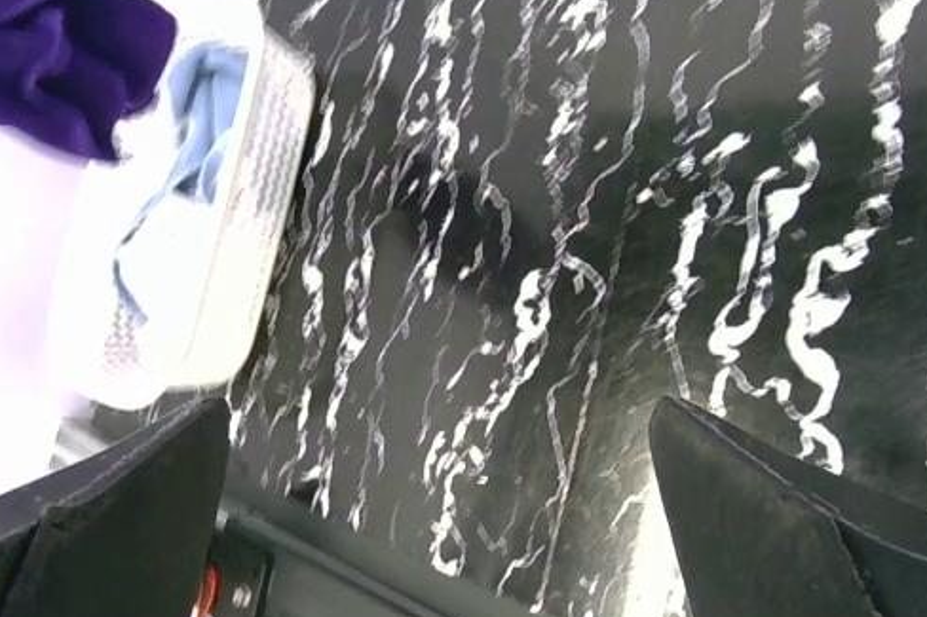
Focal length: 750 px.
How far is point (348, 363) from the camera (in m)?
0.575
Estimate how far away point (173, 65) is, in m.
0.712
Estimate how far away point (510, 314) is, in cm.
49.0
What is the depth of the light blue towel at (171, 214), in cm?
72.1
